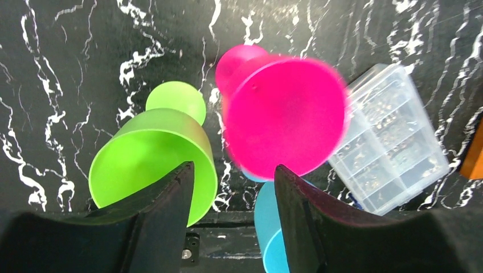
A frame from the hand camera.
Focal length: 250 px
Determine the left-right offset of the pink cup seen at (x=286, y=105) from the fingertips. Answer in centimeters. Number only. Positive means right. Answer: 4.4
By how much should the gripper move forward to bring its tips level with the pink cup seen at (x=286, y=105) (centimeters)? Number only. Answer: 7.4
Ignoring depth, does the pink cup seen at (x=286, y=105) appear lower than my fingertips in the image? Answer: no
